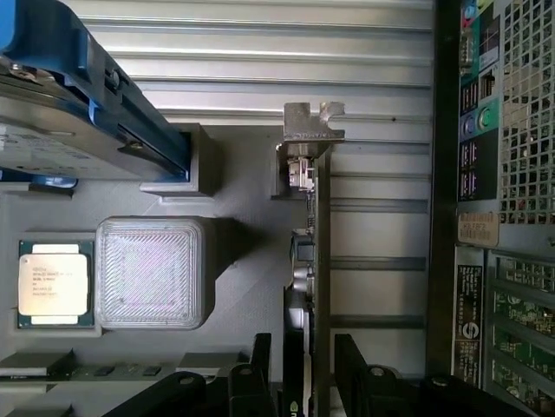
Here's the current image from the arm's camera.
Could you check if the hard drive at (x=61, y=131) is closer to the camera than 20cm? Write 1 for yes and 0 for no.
1
